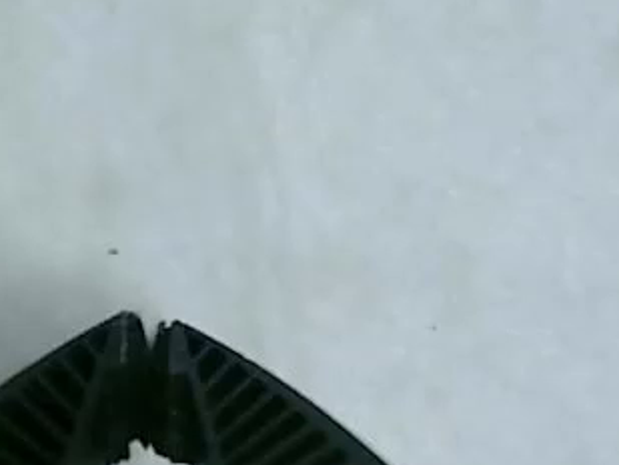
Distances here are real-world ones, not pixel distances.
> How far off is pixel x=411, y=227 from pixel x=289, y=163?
2 cm
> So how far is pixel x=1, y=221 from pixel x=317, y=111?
5 cm
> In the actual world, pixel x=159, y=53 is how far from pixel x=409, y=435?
7 cm
